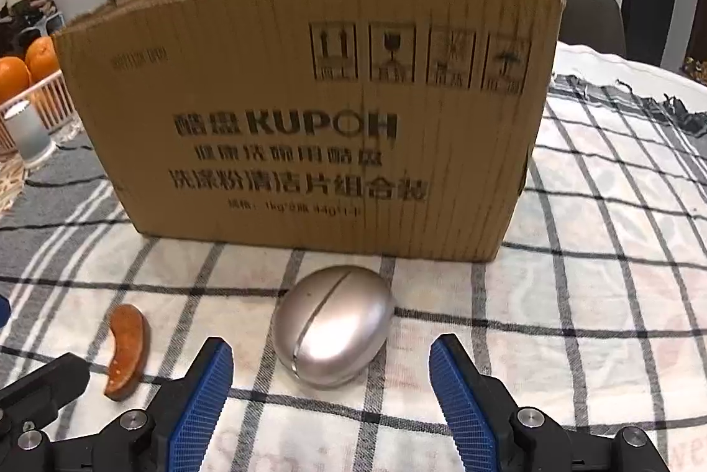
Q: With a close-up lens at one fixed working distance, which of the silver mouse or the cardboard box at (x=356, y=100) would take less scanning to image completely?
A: The silver mouse
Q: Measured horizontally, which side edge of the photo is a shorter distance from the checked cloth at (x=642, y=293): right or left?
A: Right
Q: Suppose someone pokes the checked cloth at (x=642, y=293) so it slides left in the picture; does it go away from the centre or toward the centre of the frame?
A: Toward the centre
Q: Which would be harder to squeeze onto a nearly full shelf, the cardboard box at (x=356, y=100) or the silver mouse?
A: The cardboard box
